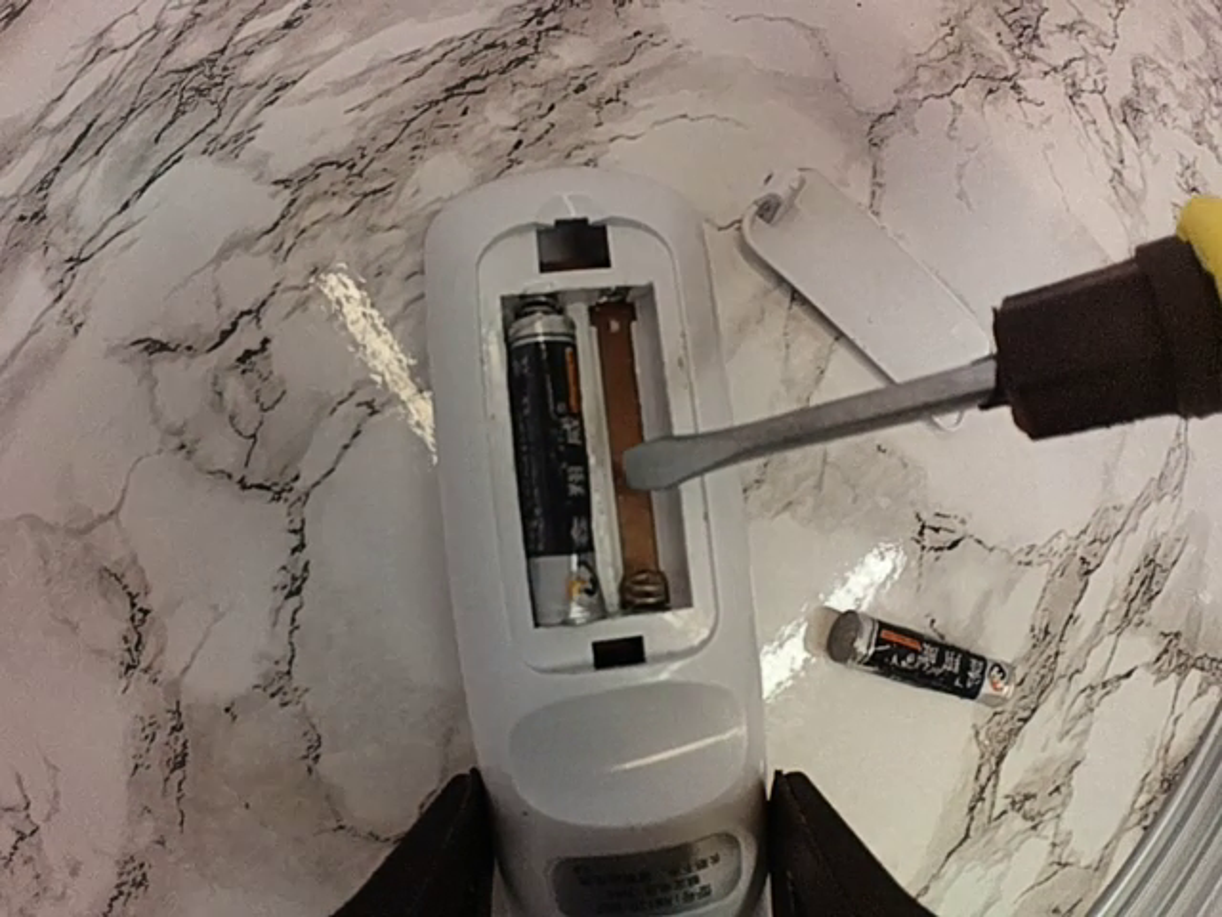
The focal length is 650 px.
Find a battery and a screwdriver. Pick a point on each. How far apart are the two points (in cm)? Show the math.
Battery: at (545, 383), depth ≈ 8.5 cm
Screwdriver: at (1114, 344), depth ≈ 3.7 cm
Gap across the image ≈ 4.6 cm
Depth gap = 8.5 - 3.7 = 4.8 cm
Distance = √(gap across the image² + depth gap²) = √(4.6² + 4.8²) = 6.6 cm
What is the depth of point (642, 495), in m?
0.09
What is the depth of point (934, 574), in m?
0.12
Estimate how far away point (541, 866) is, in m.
0.08
